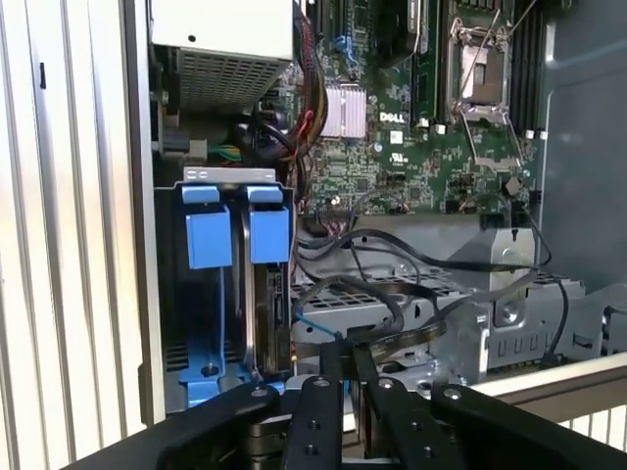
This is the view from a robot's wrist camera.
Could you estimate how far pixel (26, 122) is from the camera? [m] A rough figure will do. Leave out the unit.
0.29

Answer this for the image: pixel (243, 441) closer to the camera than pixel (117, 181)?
Yep

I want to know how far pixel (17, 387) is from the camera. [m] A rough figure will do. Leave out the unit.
0.29

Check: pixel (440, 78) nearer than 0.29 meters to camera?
Nope

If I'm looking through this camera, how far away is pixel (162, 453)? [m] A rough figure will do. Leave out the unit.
0.08

